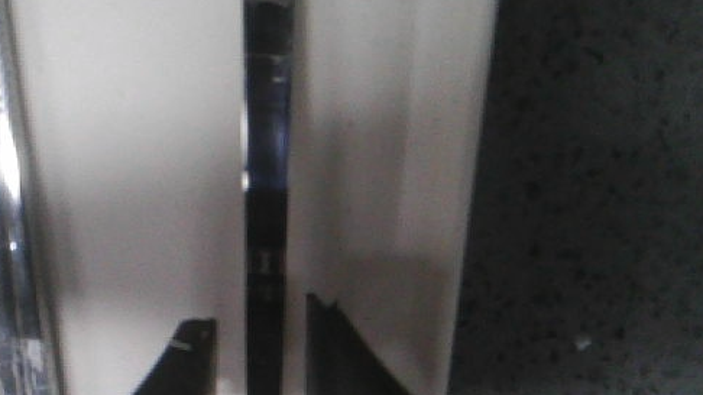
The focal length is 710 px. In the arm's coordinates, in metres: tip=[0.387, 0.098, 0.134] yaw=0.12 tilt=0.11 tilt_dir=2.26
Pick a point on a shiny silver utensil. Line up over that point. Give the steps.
Shiny silver utensil: at (22, 340)
Spot straight below the gripper: (273, 333)
Offset right in the image ≈ -0.047 m
Offset up in the image ≈ -0.001 m
Image right, in the arm's axes = (cos(yaw), sin(yaw)) = (cos(0.12), sin(0.12)) = (0.993, 0.120)
Image up, in the arm's axes = (-sin(yaw), cos(yaw)) = (-0.120, 0.993)
Move = offset right · image right + offset up · image up = -0.047 · (0.993, 0.120) + (-0.001) · (-0.120, 0.993) = (-0.047, -0.007) m
Target = tip + move = (0.387, 0.098) + (-0.047, -0.007) = (0.340, 0.091) m
Distance to move = √((-0.047)² + (-0.007)²) = 0.048 m
Lined up already (within 0.02 m)? 0.048 ≥ 0.02, so no
